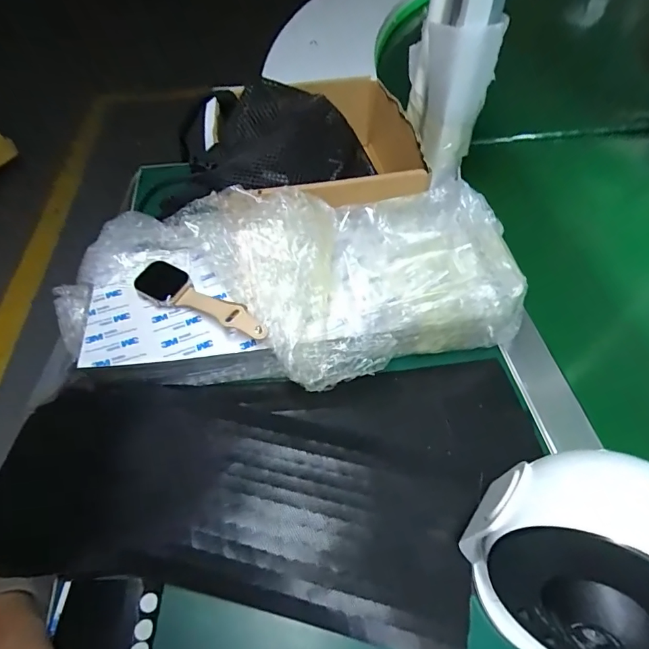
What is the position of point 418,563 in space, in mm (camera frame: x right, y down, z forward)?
(71, 179, 325)

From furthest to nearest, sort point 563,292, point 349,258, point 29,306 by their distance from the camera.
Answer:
point 29,306 → point 563,292 → point 349,258

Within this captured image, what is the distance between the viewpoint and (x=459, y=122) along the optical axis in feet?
1.49

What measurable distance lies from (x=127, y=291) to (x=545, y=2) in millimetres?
1399

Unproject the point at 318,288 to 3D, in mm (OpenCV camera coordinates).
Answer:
(-5, -29, 351)

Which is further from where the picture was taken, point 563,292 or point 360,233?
point 563,292

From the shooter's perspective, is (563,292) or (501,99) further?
(501,99)

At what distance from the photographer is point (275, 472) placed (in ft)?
1.20

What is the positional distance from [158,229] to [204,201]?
4.8 centimetres

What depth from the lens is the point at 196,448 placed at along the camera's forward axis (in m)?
0.36

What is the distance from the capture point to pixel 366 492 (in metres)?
0.36

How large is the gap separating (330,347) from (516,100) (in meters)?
1.44

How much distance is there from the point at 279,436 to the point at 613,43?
1.61m

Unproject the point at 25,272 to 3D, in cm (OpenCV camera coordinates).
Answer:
(-101.2, -17.5, 147.5)

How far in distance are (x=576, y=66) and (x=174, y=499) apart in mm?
1625

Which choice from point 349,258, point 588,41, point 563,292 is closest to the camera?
point 349,258

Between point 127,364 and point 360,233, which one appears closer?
point 127,364

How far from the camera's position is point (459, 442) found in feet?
1.17

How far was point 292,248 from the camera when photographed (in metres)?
0.35

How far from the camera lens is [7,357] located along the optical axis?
138.8cm

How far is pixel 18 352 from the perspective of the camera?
51.84 inches

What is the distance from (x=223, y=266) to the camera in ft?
1.21

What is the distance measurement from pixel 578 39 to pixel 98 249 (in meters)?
1.45
